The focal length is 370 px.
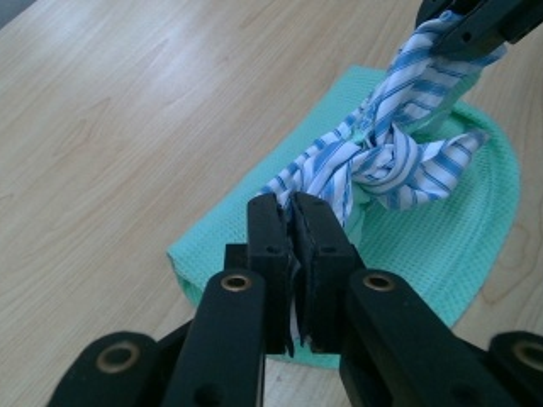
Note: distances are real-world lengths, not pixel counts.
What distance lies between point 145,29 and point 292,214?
0.931ft

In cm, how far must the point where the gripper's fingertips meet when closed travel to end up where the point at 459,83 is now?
9.2

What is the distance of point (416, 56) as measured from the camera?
0.134 metres

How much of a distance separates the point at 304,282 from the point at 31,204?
230 millimetres

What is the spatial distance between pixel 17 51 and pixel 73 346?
0.288 meters

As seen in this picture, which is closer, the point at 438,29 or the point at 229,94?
the point at 438,29

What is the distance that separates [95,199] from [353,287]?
0.208 meters

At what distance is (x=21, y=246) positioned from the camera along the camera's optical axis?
22.2cm

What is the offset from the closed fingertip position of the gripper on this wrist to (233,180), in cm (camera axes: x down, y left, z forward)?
(-2.1, 2.5, 11.0)

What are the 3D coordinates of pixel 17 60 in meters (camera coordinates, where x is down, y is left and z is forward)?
(-0.131, 0.232, 0.318)

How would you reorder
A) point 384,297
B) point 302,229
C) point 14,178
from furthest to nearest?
point 14,178 → point 302,229 → point 384,297

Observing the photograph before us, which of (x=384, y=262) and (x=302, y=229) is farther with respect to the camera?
(x=384, y=262)

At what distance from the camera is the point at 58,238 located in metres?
0.222

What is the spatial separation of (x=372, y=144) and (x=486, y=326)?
10.4 centimetres

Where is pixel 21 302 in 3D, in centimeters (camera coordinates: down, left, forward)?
(5.8, 14.6, 20.4)

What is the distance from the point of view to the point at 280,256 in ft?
0.257

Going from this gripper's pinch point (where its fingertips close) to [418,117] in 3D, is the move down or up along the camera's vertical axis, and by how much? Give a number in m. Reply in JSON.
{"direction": "up", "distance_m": 0.041}

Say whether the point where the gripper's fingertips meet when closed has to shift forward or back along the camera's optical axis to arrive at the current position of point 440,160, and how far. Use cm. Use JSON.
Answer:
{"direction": "forward", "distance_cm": 3.1}

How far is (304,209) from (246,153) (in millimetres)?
145

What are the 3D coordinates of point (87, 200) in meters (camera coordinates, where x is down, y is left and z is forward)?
(-0.002, 0.120, 0.232)

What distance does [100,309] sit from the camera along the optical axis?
0.196m

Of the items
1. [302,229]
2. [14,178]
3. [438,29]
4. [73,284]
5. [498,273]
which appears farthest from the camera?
[14,178]

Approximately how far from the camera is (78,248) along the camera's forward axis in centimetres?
21.6

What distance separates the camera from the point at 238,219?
0.194m

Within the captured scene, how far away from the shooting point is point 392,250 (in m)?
0.190

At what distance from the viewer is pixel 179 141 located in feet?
0.806

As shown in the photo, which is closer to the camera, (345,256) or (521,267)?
(345,256)
